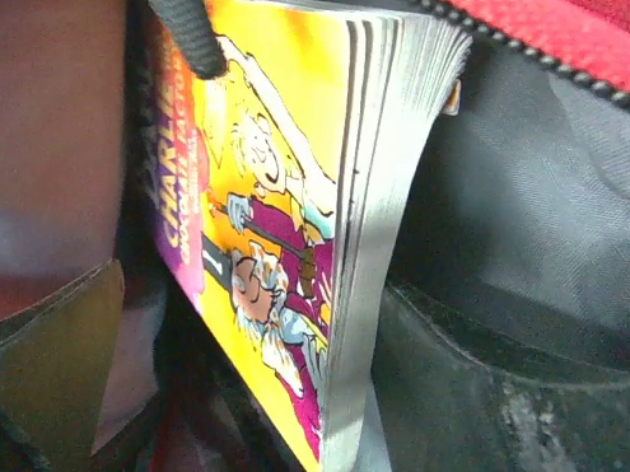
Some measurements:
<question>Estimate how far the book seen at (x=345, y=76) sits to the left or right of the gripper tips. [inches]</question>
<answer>Roughly 0.9 inches right for the book seen at (x=345, y=76).</answer>
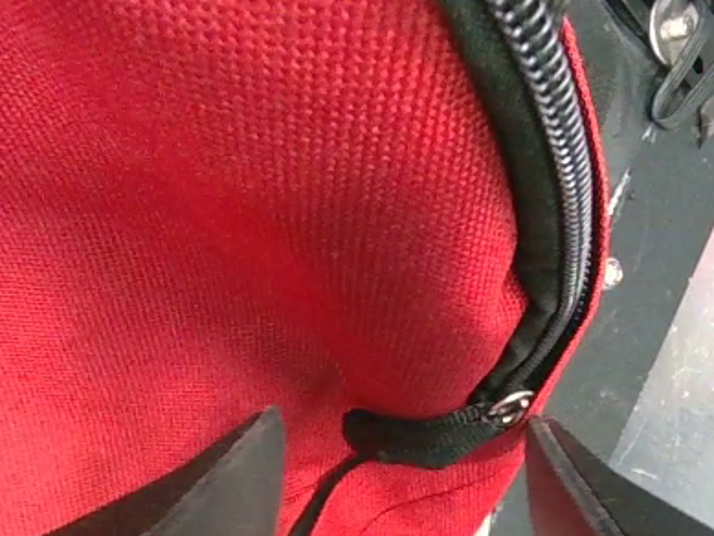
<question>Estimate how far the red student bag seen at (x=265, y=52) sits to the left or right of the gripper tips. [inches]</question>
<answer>Roughly 0.5 inches left for the red student bag seen at (x=265, y=52).</answer>
